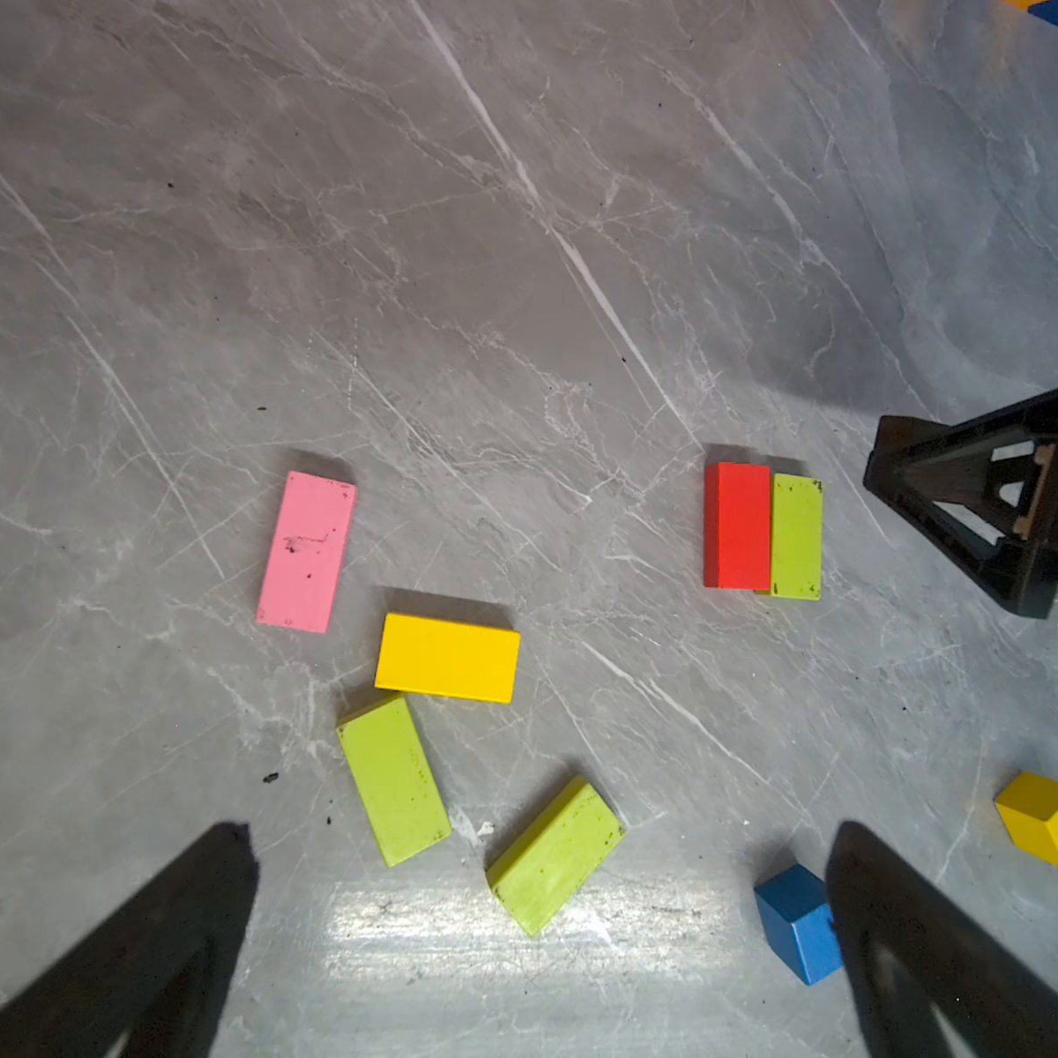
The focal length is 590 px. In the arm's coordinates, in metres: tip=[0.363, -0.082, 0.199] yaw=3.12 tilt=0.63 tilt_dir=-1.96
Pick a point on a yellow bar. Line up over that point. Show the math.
Yellow bar: pixel (447, 659)
Where the gripper would land: (434, 691)
Gap right in the image ≈ 0.006 m
Gap up in the image ≈ 0.013 m
Image right, in the arm's axes = (cos(yaw), sin(yaw)) = (cos(3.12), sin(3.12)) = (-1.000, 0.022)
Image up, in the arm's axes = (-sin(yaw), cos(yaw)) = (-0.022, -1.000)
Move = gap right × image right + gap up × image up = 0.006 × (-1.000, 0.022) + 0.013 × (-0.022, -1.000) = (-0.006, -0.013) m
Target = tip + move = (0.363, -0.082) + (-0.006, -0.013) = (0.357, -0.095) m
Distance to move = √((-0.006)² + (-0.013)²) = 0.014 m
Lined up to begin with (within 0.02 m)? 0.014 < 0.02, so yes
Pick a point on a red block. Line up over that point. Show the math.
Red block: pixel (734, 487)
Where the gripper would land: (434, 691)
Gap right in the image ≈ 0.150 m
Gap up in the image ≈ 0.090 m
Image right, in the arm's axes = (cos(yaw), sin(yaw)) = (cos(3.12), sin(3.12)) = (-1.000, 0.022)
Image up, in the arm's axes = (-sin(yaw), cos(yaw)) = (-0.022, -1.000)
Move = gap right × image right + gap up × image up = 0.150 × (-1.000, 0.022) + 0.090 × (-0.022, -1.000) = (-0.152, -0.087) m
Target = tip + move = (0.363, -0.082) + (-0.152, -0.087) = (0.211, -0.169) m
Distance to move = √((-0.152)² + (-0.087)²) = 0.175 m
Lined up to begin with (within 0.02 m)? 0.175 ≥ 0.02, so no
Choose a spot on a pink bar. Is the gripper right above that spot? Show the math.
Pink bar: pixel (306, 560)
Where the gripper would land: (434, 691)
Gap right in the image ≈ -0.053 m
Gap up in the image ≈ 0.053 m
Image right, in the arm's axes = (cos(yaw), sin(yaw)) = (cos(3.12), sin(3.12)) = (-1.000, 0.022)
Image up, in the arm's axes = (-sin(yaw), cos(yaw)) = (-0.022, -1.000)
Move = gap right × image right + gap up × image up = -0.053 × (-1.000, 0.022) + 0.053 × (-0.022, -1.000) = (0.052, -0.054) m
Target = tip + move = (0.363, -0.082) + (0.052, -0.054) = (0.415, -0.136) m
Distance to move = √(0.052² + (-0.054)²) = 0.075 m
Lined up (within 0.02 m)? 0.075 ≥ 0.02, so no
